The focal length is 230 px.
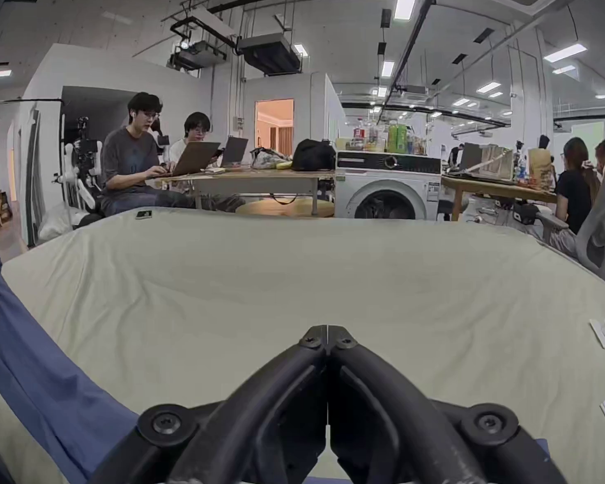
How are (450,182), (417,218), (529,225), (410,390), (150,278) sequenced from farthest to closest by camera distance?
(529,225) → (417,218) → (450,182) → (150,278) → (410,390)

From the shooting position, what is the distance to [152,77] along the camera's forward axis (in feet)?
11.52

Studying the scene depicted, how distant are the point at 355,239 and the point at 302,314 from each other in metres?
0.39

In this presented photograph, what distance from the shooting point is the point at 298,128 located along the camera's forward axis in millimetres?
5698

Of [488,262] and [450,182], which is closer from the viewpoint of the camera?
[488,262]

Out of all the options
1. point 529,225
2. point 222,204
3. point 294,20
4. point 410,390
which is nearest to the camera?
point 410,390

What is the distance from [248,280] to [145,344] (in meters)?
0.24

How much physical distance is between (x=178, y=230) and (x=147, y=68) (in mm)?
5217

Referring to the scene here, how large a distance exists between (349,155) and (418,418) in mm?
1237

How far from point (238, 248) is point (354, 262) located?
0.31 meters

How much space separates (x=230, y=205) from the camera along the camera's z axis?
1831 mm

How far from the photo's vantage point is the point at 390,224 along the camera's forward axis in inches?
33.38

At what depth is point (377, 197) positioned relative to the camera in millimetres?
1213

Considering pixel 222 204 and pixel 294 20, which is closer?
pixel 222 204

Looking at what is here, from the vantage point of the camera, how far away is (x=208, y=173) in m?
1.08

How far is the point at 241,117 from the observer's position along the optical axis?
18.713 feet

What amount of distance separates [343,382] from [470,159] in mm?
1712

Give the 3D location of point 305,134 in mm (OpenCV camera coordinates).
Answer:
(46, -2831, 5734)

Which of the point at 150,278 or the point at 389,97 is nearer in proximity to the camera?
the point at 150,278

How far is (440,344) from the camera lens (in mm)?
270

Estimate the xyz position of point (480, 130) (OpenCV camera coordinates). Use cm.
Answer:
(593.5, -371.2, 566.0)

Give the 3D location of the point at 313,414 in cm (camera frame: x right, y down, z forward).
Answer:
(0.2, 6.8, 7.6)

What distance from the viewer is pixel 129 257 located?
53.4 centimetres
